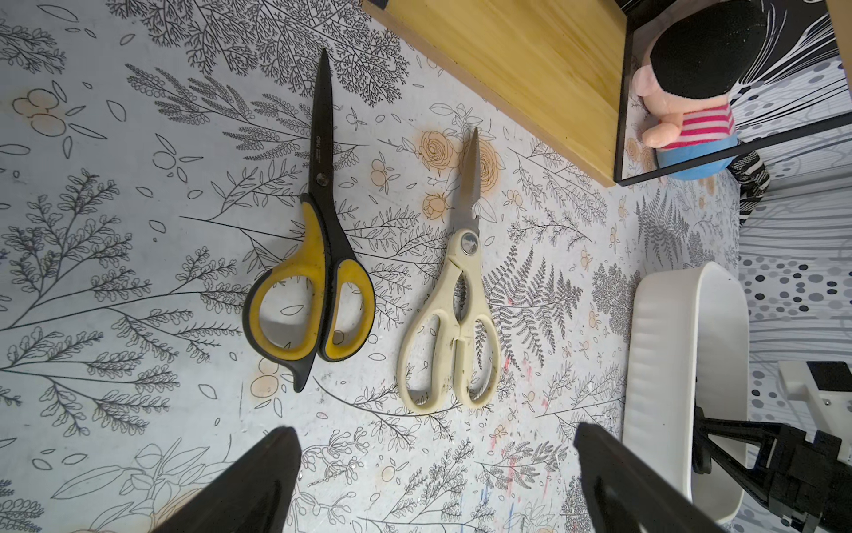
> In which direction and by how much should the end effector translate sideways to align with the yellow-black scissors at x=320, y=180? No need to be exact. Reply in plain English.
About 0.06 meters to the left, I think.
> Left or right: which way must the jaws travel to line up with the cream scissors at x=466, y=244? Reply in plain English.
Right, as far as I can tell.
> What is the forward (approach-axis) distance from the jaw tips to the yellow-black scissors at x=320, y=180? No need to be exact. Reply in plain English.
About 0.11 meters, forward only.
> What is the remaining forward travel for the fingers to reach the cream scissors at x=466, y=244? No need to be exact. Reply in plain English.
About 0.14 meters, forward only.
> Robot, how far up or down in your own frame do you need to shift to line up with the yellow-black scissors at x=320, y=180? No need to be exact. Reply in plain English.
Around 0.05 meters up, I think.
